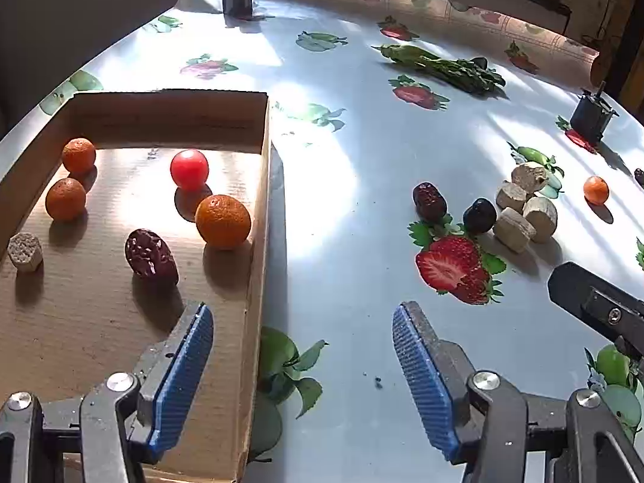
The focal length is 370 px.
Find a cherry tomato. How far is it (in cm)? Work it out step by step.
Location: (190, 166)
Endpoints: (186, 149), (192, 190)
Size in pixels = sqrt((192 - 186)^2 + (190 - 149)^2) = 41 px
True size ≈ 3.0 cm
Distance from the camera = focal length * true size / size in pixels = 370 * 3.0 / 41 = 27.1 cm
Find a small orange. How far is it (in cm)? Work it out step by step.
Location: (223, 222)
Endpoints: (205, 198), (240, 244)
Size in pixels = sqrt((240 - 205)^2 + (244 - 198)^2) = 58 px
True size ≈ 3.5 cm
Distance from the camera = focal length * true size / size in pixels = 370 * 3.5 / 58 = 22.3 cm
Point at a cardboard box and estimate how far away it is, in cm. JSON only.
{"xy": [51, 333], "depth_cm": 17.5}
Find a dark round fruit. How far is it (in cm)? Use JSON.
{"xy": [150, 260], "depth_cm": 19.5}
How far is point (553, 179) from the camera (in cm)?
33.6
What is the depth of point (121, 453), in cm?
5.2
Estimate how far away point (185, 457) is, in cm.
14.3
